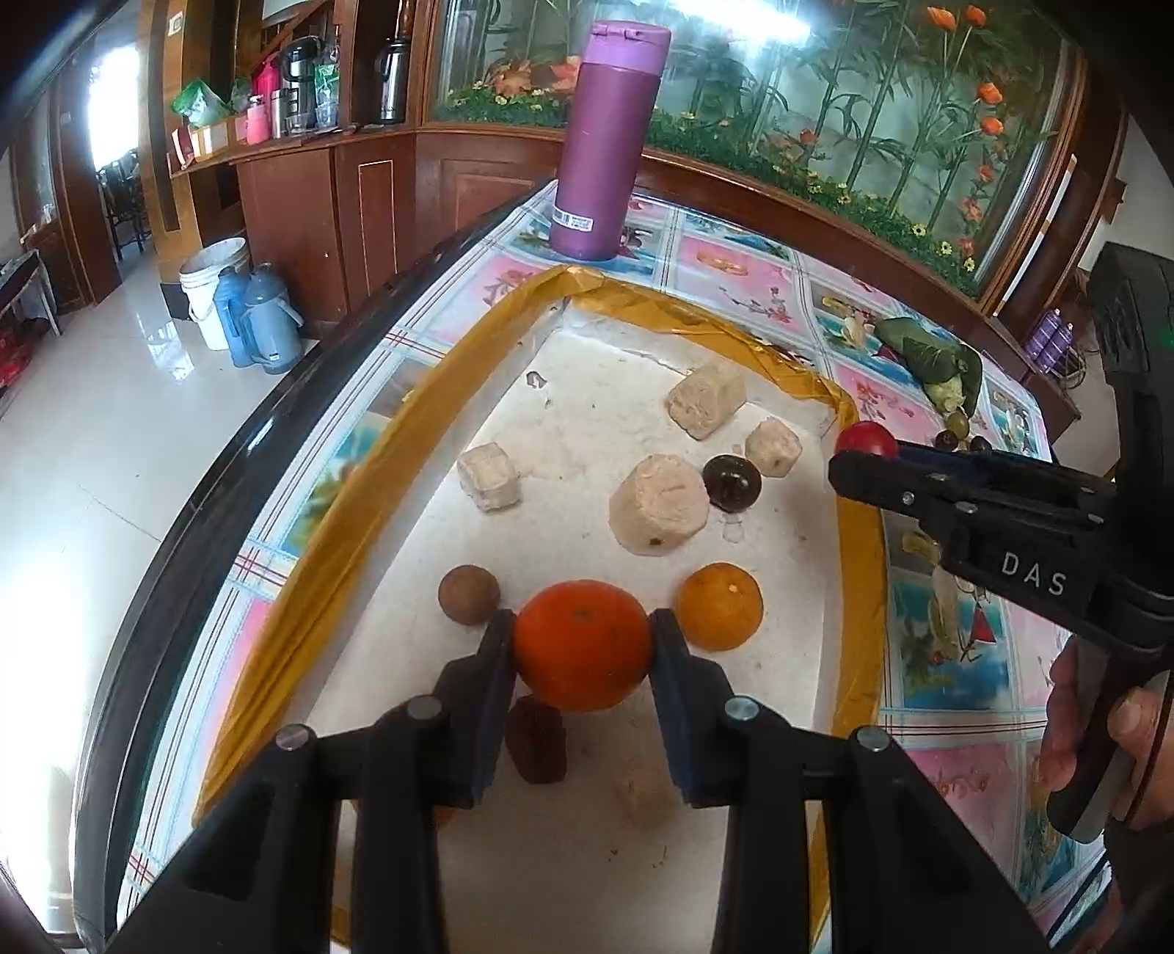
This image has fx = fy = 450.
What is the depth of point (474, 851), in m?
0.11
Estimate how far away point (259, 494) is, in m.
0.17
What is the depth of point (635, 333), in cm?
24.0
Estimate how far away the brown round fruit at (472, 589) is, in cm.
15.2
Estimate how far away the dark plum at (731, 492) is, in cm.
20.2
